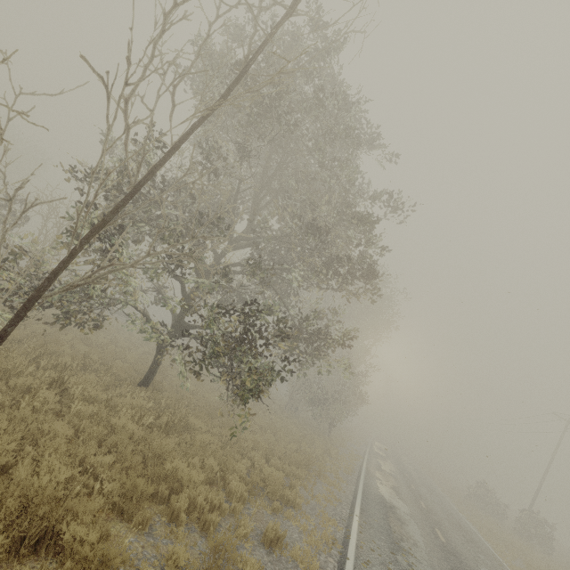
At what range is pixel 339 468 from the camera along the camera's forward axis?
53.5 feet

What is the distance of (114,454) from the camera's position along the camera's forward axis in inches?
254

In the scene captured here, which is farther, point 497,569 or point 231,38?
point 497,569

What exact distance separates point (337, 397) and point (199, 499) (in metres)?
19.3

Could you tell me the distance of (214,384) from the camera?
794 inches

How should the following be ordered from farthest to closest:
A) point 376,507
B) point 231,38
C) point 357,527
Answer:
point 376,507 > point 231,38 > point 357,527

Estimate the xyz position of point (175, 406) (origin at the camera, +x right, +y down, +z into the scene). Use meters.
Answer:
(-4.21, 4.69, 10.99)

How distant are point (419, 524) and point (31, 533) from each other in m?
14.9

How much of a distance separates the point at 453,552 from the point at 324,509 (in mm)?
6282

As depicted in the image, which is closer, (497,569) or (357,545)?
(357,545)

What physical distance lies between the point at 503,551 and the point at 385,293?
1837 centimetres

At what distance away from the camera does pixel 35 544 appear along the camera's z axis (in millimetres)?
3854

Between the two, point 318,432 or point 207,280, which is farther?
point 318,432

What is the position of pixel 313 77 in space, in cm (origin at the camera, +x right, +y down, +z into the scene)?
(105, -771, 1062)

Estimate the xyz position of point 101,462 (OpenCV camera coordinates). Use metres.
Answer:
(-4.05, 3.91, 6.27)

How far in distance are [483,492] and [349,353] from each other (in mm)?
22239

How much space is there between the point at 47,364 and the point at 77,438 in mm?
3352

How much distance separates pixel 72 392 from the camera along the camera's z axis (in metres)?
8.00

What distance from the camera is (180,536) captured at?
202 inches

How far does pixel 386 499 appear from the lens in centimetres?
1429

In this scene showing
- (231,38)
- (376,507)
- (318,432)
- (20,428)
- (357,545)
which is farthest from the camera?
(318,432)

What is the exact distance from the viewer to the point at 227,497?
7.44 metres
